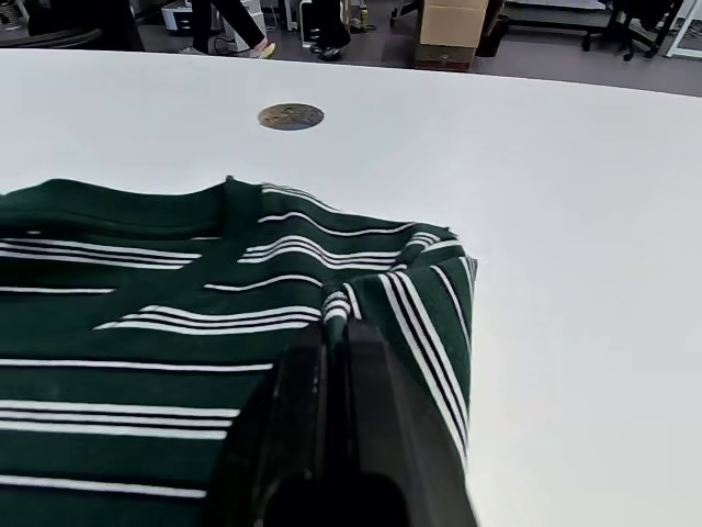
Query: how far away is pixel (550, 294) from the camera in this shot
Options: 379 mm | 182 mm
Result: 182 mm
Query: For this image, determine the depth of pixel (8, 108).
Options: 322 mm | 212 mm
Result: 322 mm
Query: If I'm looking through this camera, how far away is pixel (551, 399)?
Options: 85 mm | 146 mm
Result: 146 mm
